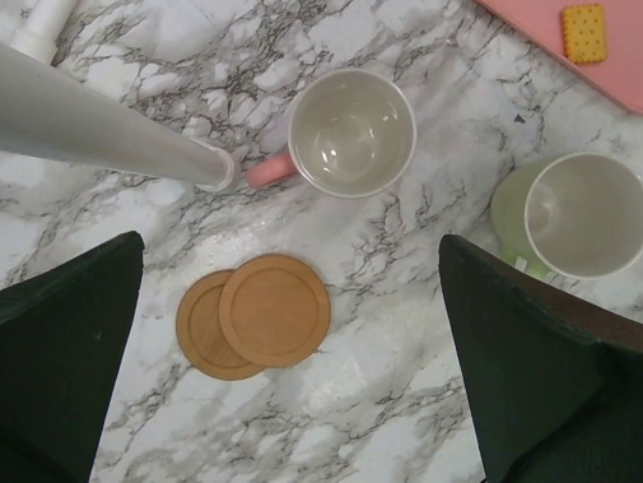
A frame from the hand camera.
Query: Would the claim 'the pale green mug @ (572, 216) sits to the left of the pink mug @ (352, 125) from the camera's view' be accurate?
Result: No.
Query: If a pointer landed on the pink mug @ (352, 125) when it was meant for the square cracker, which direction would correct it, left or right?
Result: Right.
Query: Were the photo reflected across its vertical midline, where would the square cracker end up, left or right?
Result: Left.
